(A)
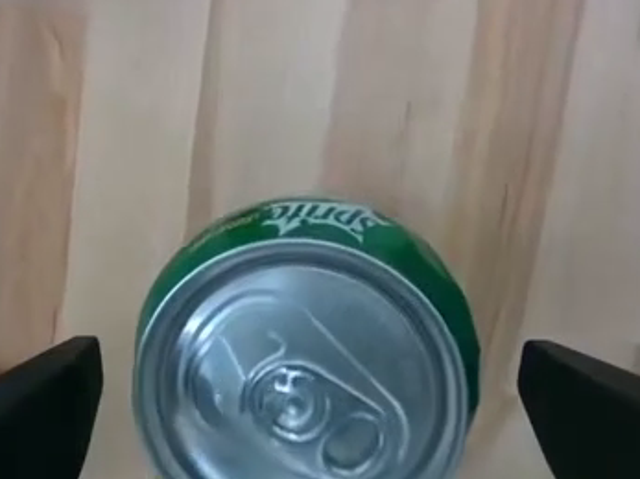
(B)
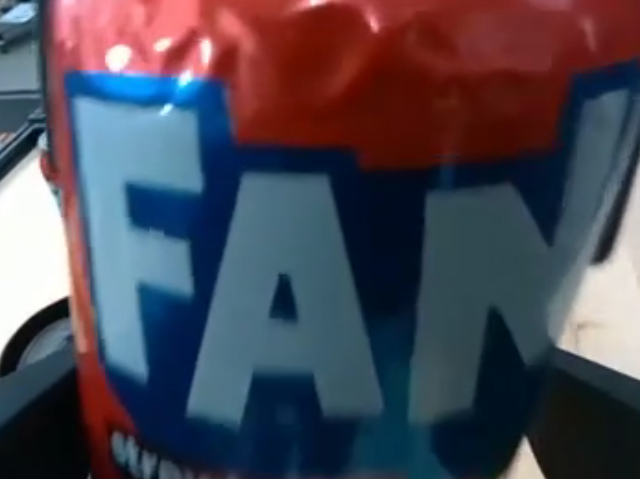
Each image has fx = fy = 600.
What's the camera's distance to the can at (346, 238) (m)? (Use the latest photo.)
The scene depth at the can at (346, 238) is 0.059 m.
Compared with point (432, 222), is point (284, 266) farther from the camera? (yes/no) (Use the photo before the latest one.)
No.
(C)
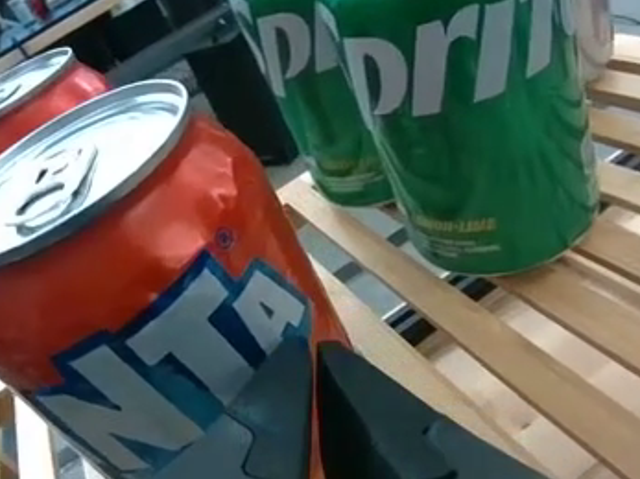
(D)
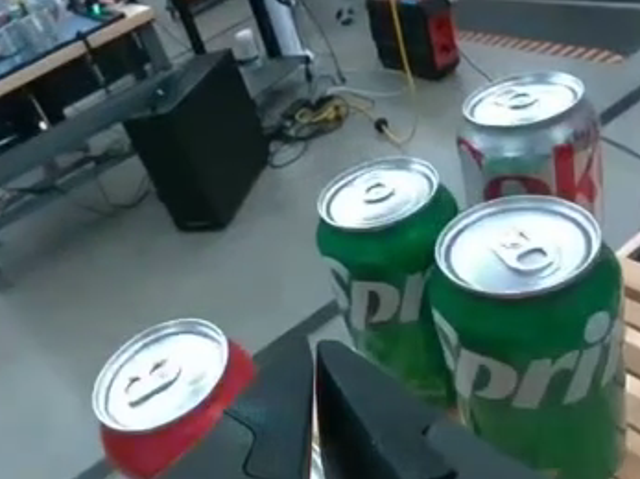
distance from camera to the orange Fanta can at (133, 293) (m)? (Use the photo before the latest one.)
From the lens, the orange Fanta can at (133, 293) is about 0.097 m away.
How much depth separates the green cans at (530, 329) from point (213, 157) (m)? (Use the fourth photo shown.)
Relative to the green cans at (530, 329), point (213, 157) is further back by 2.212 m.
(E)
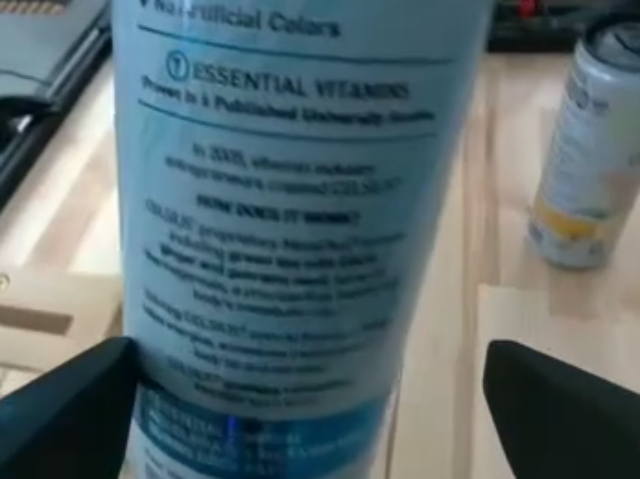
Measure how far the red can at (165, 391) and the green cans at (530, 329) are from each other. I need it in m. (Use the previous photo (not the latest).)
Straight-line distance, the red can at (165, 391) to the green cans at (530, 329): 0.124 m.
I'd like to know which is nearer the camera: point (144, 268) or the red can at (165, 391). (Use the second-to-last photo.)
Looking at point (144, 268) and the red can at (165, 391), what sits nearer the lens is the red can at (165, 391).
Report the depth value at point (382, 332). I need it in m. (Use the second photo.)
Measured from the camera, point (382, 332) is 0.063 m away.
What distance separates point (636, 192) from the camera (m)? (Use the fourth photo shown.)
In camera coordinates, point (636, 192) has a depth of 1.959 m.
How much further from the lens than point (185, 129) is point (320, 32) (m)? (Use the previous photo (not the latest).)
Compared with point (185, 129), point (320, 32) is farther from the lens by 1.574 m.
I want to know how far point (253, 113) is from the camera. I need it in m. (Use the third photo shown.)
Point (253, 113) lies at roughly 2.313 m from the camera.
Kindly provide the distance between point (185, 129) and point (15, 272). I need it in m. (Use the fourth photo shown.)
The segment joining point (185, 129) and point (15, 272) has a length of 1.196 m.
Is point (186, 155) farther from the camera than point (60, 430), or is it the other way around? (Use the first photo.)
Measured from the camera, the farther of point (186, 155) and point (60, 430) is point (186, 155).
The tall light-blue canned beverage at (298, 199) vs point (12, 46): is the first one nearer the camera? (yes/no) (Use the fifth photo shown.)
Yes.
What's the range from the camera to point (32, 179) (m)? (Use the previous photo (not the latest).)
The picture puts point (32, 179) at a depth of 2.746 m.
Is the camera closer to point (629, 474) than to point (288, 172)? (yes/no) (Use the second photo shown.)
No.
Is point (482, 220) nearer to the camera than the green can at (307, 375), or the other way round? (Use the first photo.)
The green can at (307, 375) and point (482, 220) differ in depth, and the closer of them is the green can at (307, 375).
